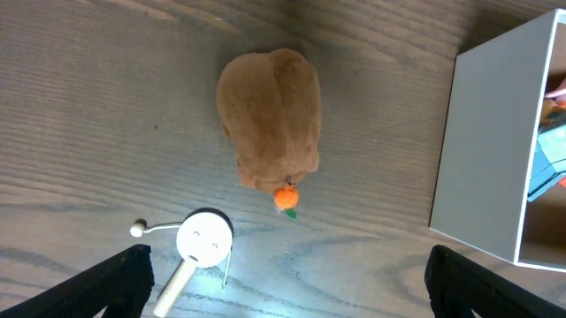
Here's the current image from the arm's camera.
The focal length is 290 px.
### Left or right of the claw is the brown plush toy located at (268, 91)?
left

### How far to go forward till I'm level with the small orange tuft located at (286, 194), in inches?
5.0 in

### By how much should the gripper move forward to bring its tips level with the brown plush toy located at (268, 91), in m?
0.126 m

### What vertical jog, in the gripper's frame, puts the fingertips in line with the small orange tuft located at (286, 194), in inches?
down: 2.2 in

